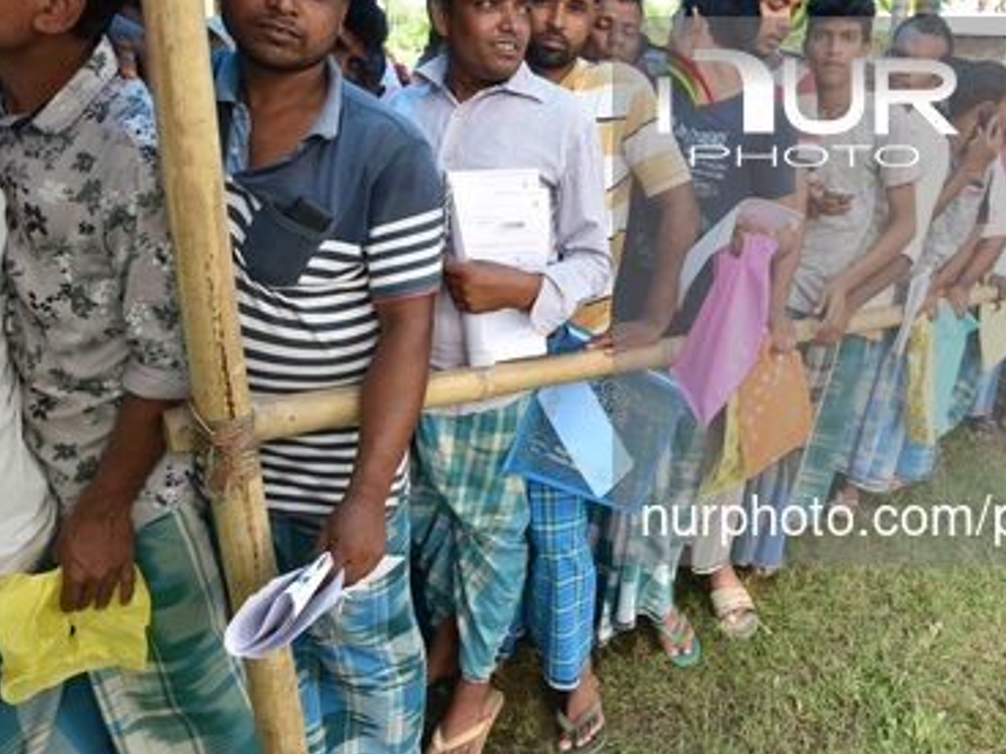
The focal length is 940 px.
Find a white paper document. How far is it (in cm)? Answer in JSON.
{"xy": [507, 241], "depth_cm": 148.0}
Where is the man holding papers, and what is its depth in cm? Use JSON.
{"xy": [332, 320], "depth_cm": 127.4}
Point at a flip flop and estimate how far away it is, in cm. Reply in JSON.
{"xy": [460, 741], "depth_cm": 175.6}
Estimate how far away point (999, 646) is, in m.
2.22
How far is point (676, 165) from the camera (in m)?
1.55
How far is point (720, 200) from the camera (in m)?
1.54
